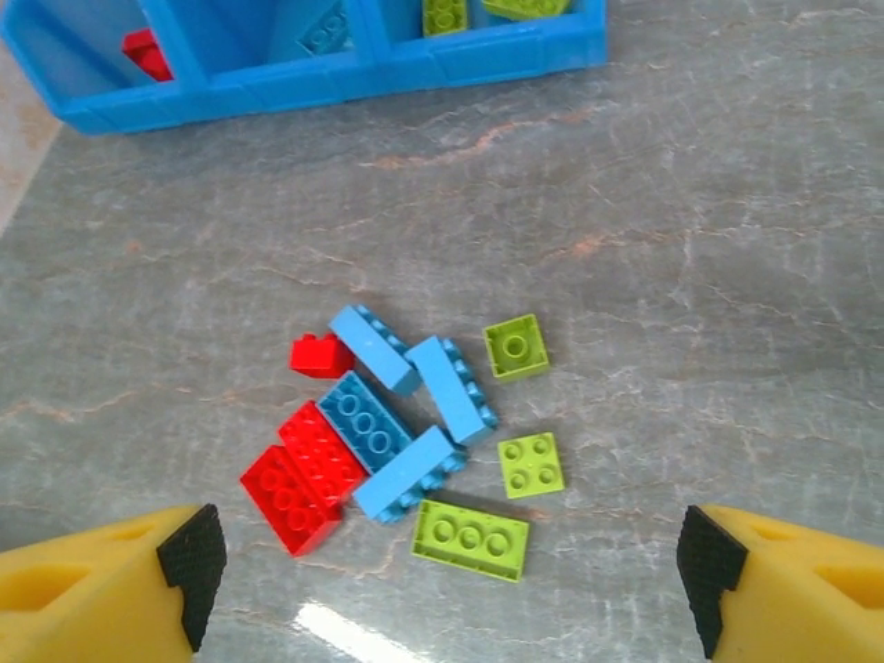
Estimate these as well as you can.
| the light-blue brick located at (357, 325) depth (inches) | 13.5 |
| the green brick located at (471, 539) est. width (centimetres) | 3.2 |
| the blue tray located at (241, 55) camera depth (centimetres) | 44.8 |
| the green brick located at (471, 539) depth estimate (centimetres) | 30.7 |
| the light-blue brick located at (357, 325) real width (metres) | 0.025 |
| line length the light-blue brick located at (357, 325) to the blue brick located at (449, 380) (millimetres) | 73 |
